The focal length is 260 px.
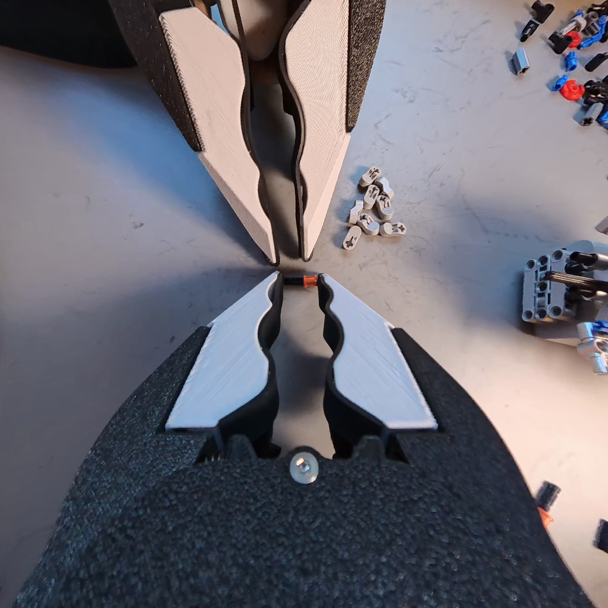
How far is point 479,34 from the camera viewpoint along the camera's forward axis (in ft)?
0.647

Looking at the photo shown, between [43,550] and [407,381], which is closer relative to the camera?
[407,381]

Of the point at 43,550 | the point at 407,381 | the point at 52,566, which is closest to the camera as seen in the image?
the point at 52,566

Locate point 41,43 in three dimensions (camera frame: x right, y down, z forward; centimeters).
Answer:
(-16.6, -16.4, 16.1)

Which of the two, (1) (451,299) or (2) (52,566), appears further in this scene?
(1) (451,299)

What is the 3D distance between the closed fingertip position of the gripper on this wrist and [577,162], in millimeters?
216

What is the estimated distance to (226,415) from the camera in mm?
65

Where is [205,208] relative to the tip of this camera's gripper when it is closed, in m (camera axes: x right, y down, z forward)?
(-0.061, -0.045, 0.006)

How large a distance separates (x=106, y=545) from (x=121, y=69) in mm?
252

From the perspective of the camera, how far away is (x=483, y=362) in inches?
6.07

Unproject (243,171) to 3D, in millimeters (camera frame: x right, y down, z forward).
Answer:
(-27, -59, 115)

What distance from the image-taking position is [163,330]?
14.5 cm

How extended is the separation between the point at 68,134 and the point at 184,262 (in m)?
0.112

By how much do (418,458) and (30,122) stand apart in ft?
0.876

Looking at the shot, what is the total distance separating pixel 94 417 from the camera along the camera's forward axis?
0.134 m

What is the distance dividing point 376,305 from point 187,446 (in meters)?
0.124

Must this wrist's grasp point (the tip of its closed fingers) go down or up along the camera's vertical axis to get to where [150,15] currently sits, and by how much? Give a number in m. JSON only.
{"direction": "up", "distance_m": 0.083}

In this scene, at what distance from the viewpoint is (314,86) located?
10.2 centimetres

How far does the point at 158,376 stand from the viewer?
0.076 metres

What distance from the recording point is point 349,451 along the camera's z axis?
13.9 cm

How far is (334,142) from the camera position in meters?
0.113

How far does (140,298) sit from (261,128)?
5.26 inches

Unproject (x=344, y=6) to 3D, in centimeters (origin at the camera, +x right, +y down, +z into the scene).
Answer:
(1.4, -10.7, 9.2)

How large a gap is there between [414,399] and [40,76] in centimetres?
28.3

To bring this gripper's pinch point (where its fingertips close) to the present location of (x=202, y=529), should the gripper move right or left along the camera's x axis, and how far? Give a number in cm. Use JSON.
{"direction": "left", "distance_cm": 1.7}

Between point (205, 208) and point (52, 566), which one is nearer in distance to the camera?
point (52, 566)

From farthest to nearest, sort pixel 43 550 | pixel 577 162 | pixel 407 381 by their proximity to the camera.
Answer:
pixel 577 162 > pixel 43 550 > pixel 407 381
